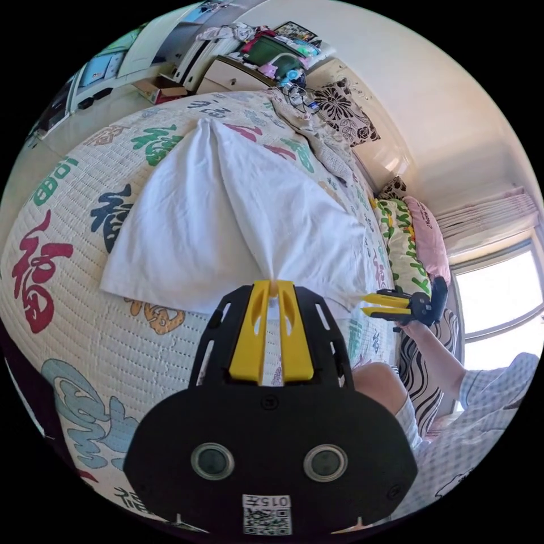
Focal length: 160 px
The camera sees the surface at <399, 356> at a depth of 79 centimeters.
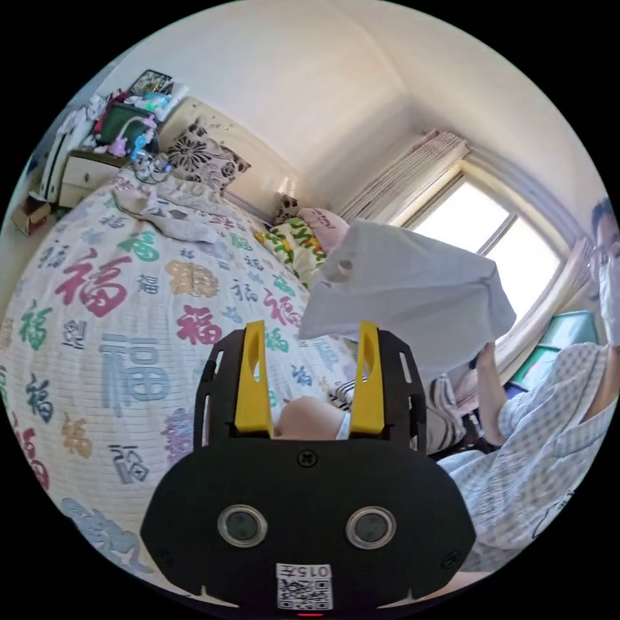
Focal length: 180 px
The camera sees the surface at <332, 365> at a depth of 72 centimeters.
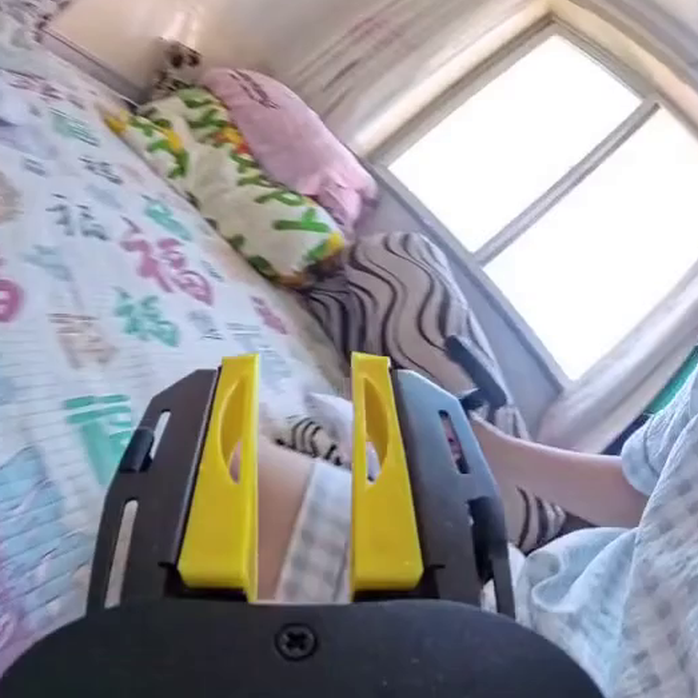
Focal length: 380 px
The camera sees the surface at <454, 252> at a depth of 146 centimeters.
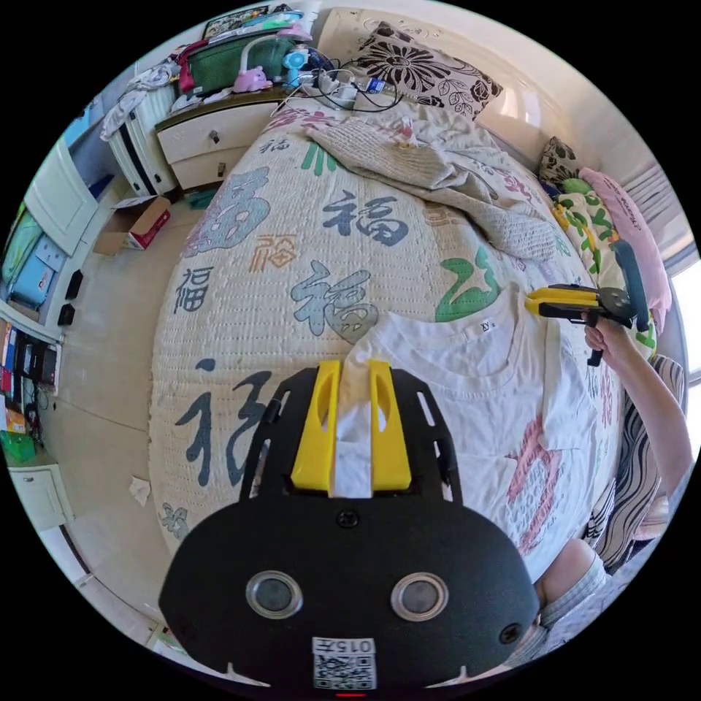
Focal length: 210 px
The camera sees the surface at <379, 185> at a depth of 24 centimeters.
